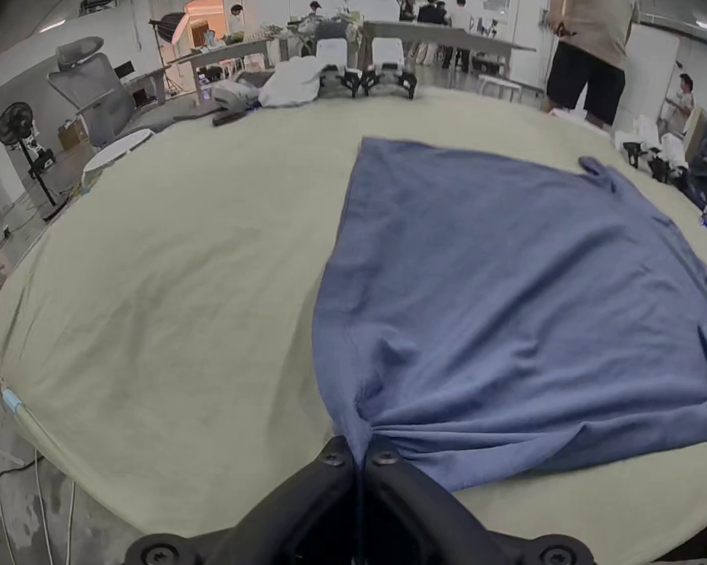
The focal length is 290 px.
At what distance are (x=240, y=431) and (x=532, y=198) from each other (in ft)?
1.36

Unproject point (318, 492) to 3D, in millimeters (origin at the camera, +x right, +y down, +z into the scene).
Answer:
(-10, 59, 66)

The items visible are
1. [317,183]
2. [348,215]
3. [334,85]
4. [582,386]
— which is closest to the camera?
[582,386]

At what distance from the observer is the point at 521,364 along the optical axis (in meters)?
0.17

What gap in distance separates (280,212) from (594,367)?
33.1 centimetres

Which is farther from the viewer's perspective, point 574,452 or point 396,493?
point 574,452

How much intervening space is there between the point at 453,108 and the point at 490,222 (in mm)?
542

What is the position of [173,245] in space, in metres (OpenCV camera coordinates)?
(-0.196, -0.045, 0.275)

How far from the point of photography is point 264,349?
7.52 inches

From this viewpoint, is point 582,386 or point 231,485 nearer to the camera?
point 231,485

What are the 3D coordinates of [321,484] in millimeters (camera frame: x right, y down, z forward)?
(-10, 59, 70)

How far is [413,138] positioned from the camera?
455 millimetres

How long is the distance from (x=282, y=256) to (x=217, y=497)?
0.20 metres

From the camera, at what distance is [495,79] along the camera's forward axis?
57.44 inches

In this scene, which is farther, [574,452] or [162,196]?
[162,196]

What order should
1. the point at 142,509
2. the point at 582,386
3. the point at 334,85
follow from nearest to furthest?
the point at 142,509 → the point at 582,386 → the point at 334,85

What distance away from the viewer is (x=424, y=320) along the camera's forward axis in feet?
0.65

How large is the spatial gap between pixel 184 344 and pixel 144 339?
45 mm

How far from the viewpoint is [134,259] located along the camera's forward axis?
0.870ft

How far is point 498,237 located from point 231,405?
27.9 cm

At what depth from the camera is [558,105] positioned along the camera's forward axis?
1.13 meters

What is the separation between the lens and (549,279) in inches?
8.93

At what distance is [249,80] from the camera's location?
0.65 metres
